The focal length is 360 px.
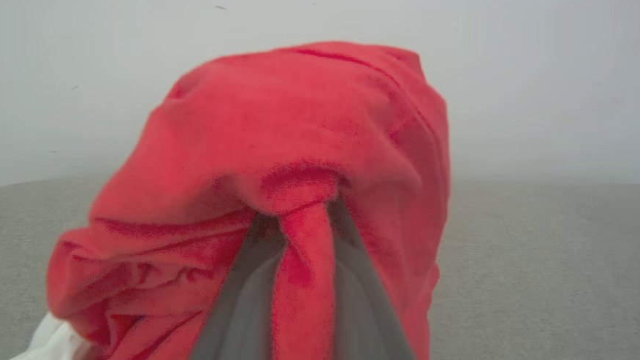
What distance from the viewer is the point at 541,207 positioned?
1.407 feet

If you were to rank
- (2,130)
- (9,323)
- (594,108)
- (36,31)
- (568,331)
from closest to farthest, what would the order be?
(9,323)
(568,331)
(36,31)
(2,130)
(594,108)

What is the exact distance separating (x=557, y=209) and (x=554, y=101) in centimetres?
24.4

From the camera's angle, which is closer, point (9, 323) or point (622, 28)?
point (9, 323)

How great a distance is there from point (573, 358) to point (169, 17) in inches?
21.27

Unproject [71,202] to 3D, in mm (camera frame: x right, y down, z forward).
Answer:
(-260, 24, 366)

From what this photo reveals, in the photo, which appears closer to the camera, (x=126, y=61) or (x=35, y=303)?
(x=35, y=303)

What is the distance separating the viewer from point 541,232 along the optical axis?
15.31 inches

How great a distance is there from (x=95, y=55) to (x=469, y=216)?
50.8 centimetres

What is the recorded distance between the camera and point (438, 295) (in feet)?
1.000

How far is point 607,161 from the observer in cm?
67.4

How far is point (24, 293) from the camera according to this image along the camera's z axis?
0.888ft

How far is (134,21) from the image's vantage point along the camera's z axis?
17.19 inches

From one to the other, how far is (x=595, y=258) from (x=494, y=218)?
0.101m

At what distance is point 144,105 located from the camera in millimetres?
503

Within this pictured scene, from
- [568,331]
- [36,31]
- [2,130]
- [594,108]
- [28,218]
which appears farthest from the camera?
[594,108]

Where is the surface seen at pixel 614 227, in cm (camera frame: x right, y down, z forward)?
(33.9, 5.5, 41.0)

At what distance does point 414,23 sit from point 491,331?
38.5 cm

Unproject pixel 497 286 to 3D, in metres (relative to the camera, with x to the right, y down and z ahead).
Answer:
(0.157, 0.094, 0.320)

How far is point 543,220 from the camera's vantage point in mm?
405

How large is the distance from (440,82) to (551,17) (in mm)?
175

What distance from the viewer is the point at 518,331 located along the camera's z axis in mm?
285

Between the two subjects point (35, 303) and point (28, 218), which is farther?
point (28, 218)
